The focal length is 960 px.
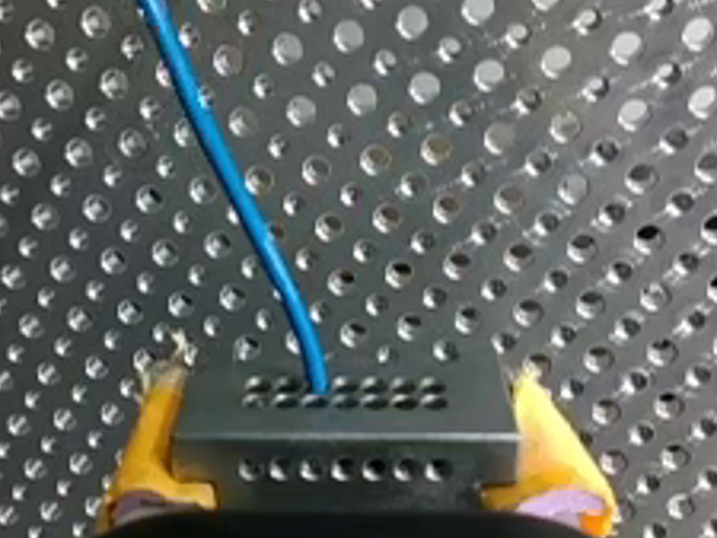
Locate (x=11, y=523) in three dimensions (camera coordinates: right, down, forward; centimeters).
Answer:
(-14.3, 10.5, 39.1)

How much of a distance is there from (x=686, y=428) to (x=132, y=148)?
0.210 m

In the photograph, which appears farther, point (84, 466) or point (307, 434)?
point (84, 466)

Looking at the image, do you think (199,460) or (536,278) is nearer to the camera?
(199,460)

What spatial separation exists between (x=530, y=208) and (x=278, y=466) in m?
0.209

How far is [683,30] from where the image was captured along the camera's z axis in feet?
0.925

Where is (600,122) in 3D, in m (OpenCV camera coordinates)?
(0.073, -0.044, 0.294)

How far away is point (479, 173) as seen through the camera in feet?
1.015

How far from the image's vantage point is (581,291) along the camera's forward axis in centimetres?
31.5

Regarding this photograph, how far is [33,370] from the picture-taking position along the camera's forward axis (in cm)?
36.0

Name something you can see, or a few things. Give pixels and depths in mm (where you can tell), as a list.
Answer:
- table (683, 113): 290 mm
- cable (208, 144)
- connector (345, 437): 112 mm

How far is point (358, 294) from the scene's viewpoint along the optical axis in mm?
328

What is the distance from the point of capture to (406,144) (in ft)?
1.005

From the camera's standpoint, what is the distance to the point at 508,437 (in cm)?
11.2

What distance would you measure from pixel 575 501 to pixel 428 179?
0.670ft

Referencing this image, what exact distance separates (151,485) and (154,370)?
24.5cm

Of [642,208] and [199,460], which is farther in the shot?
[642,208]

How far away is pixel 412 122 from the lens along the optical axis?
30.3 cm
